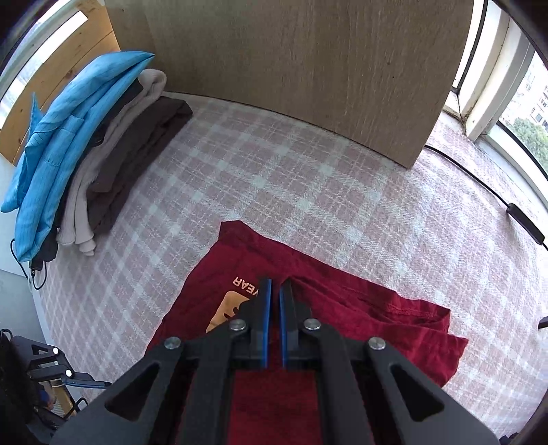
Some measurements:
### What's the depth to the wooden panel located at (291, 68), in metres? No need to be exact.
0.15 metres

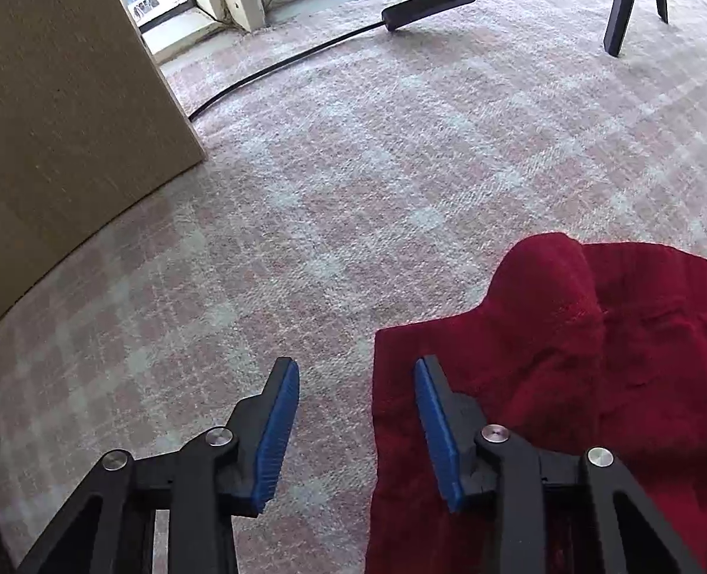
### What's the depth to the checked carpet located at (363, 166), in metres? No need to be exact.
0.16 metres

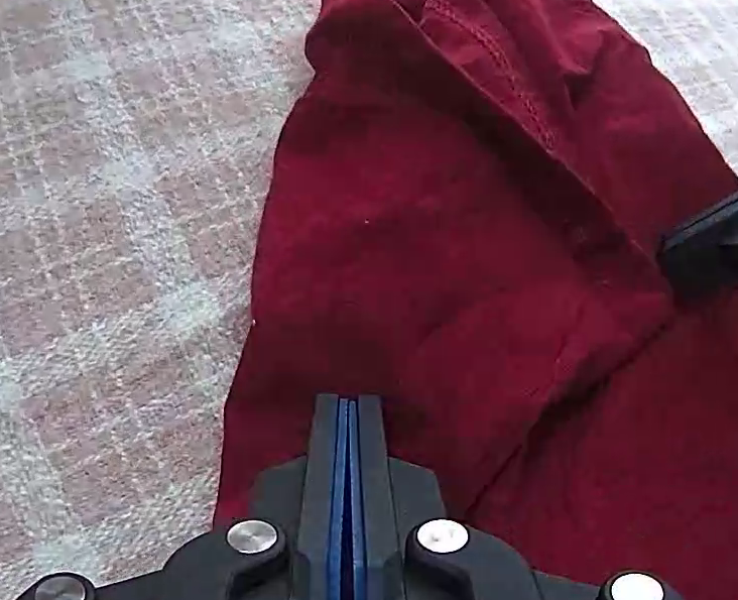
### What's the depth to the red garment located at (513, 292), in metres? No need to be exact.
0.14 metres

